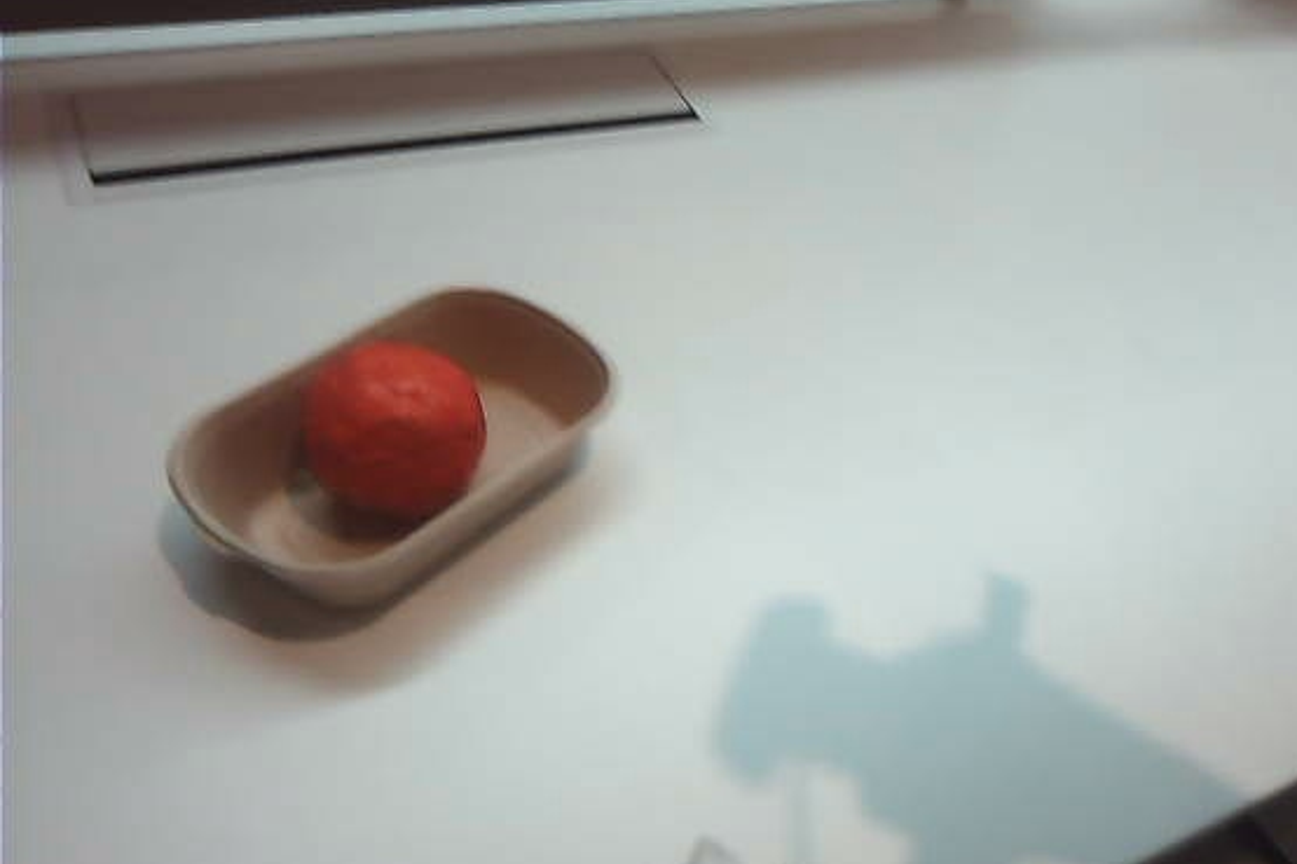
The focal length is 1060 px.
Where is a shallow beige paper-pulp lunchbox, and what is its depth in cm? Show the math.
Pixel: (242, 483)
Edge pixels: (217, 547), (592, 345)
Size in the image = √((592 − 217)² + (547 − 345)²) = 426 px
Actual size ≈ 18.9 cm
Depth = focal length × actual size ÷ size in the image = 1060 × 18.9 ÷ 426 = 47.0 cm
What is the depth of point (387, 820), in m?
0.396
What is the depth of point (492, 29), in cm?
77.7
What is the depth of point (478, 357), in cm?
53.2
